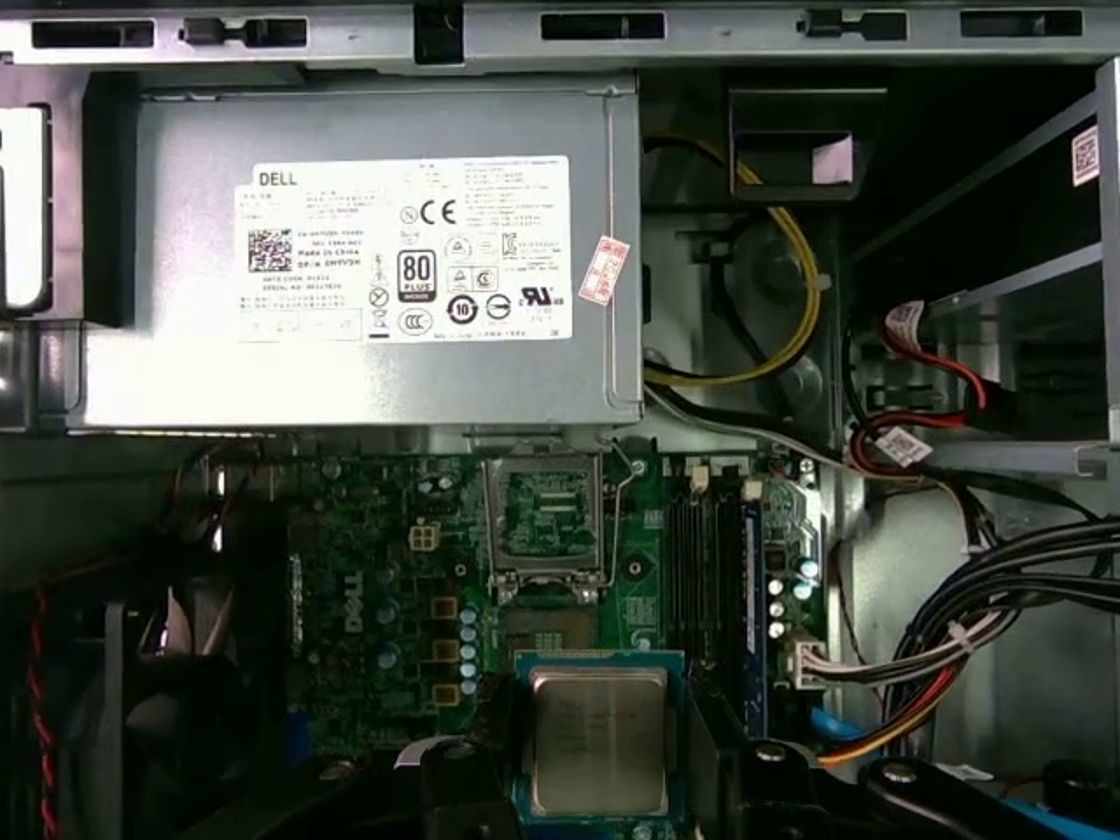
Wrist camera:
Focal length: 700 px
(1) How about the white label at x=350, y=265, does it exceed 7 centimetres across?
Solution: no
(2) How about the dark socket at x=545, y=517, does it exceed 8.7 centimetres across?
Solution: no
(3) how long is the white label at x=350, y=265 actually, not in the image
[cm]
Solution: 7.7 centimetres.
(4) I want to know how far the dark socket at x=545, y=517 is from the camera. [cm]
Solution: About 29.7 centimetres.
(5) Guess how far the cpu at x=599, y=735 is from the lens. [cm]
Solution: Roughly 14.9 centimetres.
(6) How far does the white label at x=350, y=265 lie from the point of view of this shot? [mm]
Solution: 159 millimetres, roughly.
